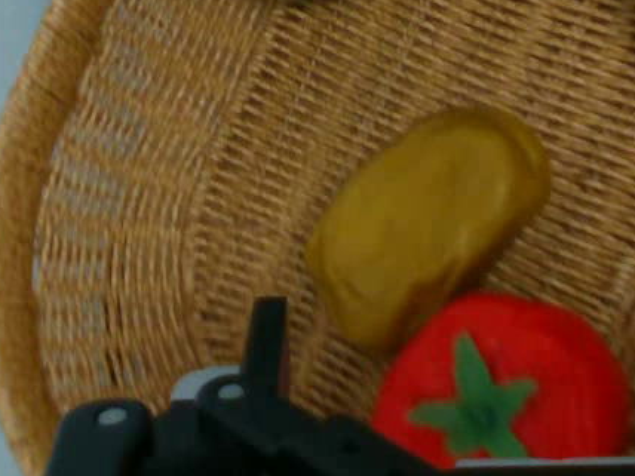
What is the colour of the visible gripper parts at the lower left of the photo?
Mostly black, with some grey
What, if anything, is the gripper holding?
Nothing visible
I'm wondering how far the brownish-yellow potato at (428, 221) is from the red tomato at (508, 375). Roughly is fine.
0.06 meters or so.
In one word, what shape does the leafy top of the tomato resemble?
Star
